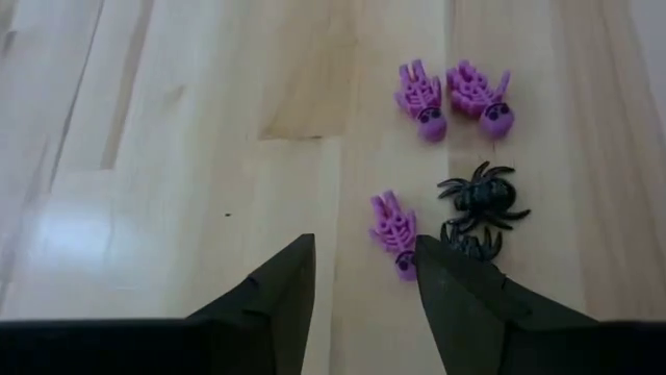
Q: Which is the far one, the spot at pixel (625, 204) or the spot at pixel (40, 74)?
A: the spot at pixel (40, 74)
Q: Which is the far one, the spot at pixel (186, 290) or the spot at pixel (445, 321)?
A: the spot at pixel (186, 290)
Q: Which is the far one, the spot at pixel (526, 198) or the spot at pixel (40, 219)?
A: the spot at pixel (40, 219)
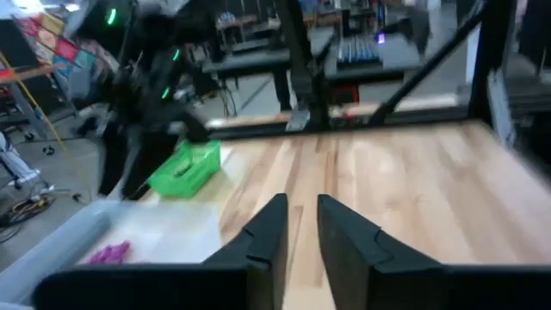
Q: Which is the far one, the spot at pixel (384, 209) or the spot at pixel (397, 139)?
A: the spot at pixel (397, 139)
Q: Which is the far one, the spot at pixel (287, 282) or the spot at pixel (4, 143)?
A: the spot at pixel (4, 143)
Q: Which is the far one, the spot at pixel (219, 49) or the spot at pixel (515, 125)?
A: the spot at pixel (219, 49)
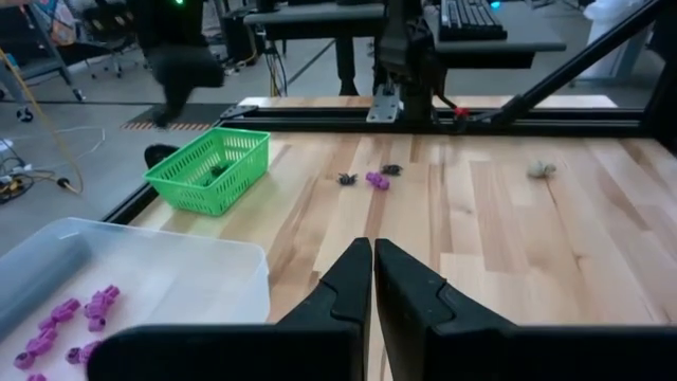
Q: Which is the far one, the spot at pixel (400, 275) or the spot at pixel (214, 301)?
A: the spot at pixel (214, 301)
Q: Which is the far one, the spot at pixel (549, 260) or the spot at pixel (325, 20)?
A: the spot at pixel (325, 20)
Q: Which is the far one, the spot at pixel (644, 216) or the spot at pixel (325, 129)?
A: the spot at pixel (325, 129)
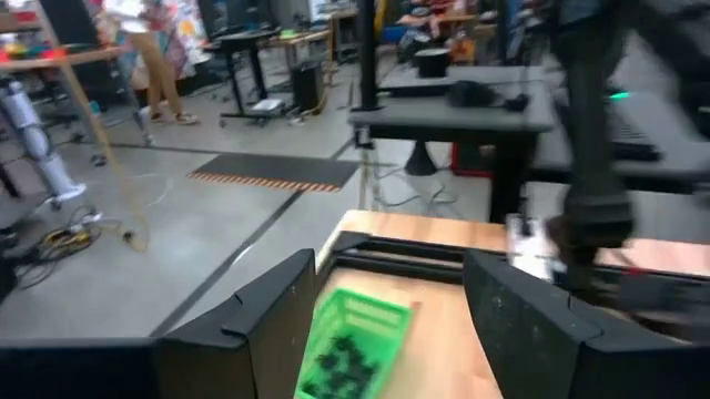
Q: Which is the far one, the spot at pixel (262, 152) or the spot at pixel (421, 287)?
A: the spot at pixel (262, 152)
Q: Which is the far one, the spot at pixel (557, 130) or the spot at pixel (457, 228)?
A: the spot at pixel (557, 130)
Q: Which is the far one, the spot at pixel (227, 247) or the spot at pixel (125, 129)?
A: the spot at pixel (125, 129)
